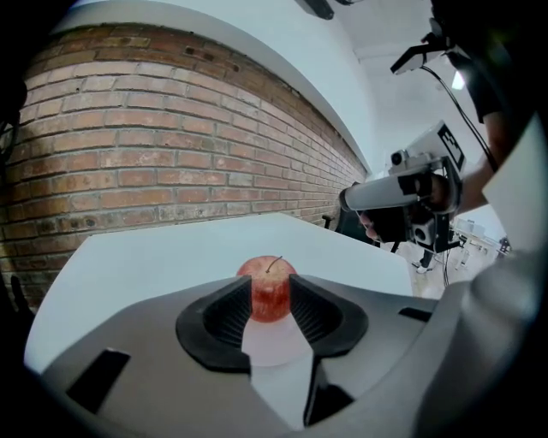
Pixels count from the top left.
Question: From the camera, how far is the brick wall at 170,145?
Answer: 29 centimeters.

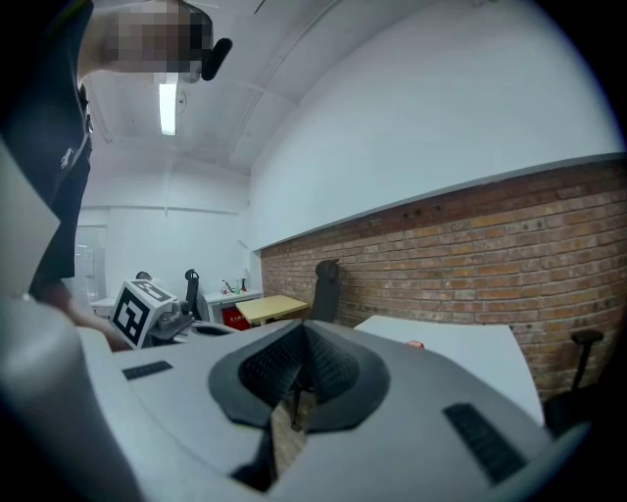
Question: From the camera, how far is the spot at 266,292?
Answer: 214 centimeters.

